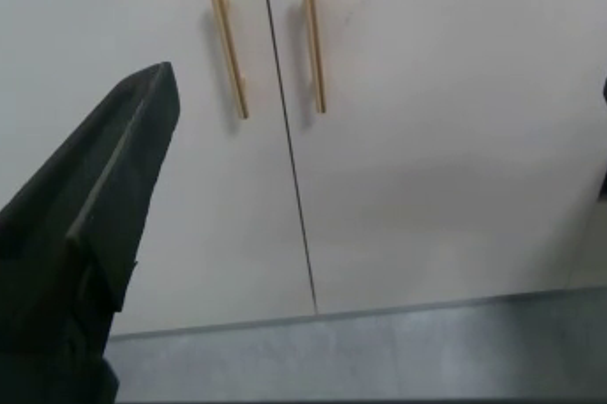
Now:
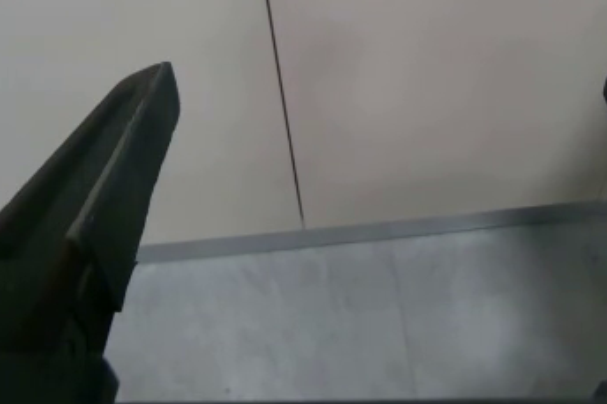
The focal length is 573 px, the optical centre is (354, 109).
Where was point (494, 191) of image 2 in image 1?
[478, 283]
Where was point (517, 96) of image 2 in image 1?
[495, 218]
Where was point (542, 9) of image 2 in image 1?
[514, 162]
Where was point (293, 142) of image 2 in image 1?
[310, 254]
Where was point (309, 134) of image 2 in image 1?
[324, 249]
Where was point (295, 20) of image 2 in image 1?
[315, 175]
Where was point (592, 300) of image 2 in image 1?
[560, 371]
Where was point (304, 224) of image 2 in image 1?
[316, 308]
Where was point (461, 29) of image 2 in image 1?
[448, 177]
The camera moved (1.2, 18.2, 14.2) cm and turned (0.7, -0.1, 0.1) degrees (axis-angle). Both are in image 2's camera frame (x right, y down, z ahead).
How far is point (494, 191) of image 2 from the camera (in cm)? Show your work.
Same point in image 1: (478, 283)
Lens distortion: small
Corrected for the turn = (478, 283) rotated by (-0.7, 0.1, -0.1) degrees = (480, 291)
Shift in y = 291 − 191 = 100 px
Pixels from centre = 291 − 109 = 182 px
Depth = (focal length × move down − pixels from centre × move ahead) / shift = (573 × 18.2 − 182 × 14.2) / 100 = (10428.6 − 2584.4) / 100 = 7844.2 / 100 = 78.4 cm
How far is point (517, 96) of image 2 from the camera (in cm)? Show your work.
Same point in image 1: (495, 218)
Lens distortion: small
Corrected for the turn = (495, 218) rotated by (-0.7, 0.1, -0.1) degrees = (497, 225)
Shift in y = 225 − 96 = 129 px
Pixels from centre = 225 − 109 = 116 px
Depth = (focal length × move down − pixels from centre × move ahead) / shift = (573 × 18.2 − 116 × 14.2) / 129 = (10428.6 − 1647.2) / 129 = 8781.4 / 129 = 68.1 cm
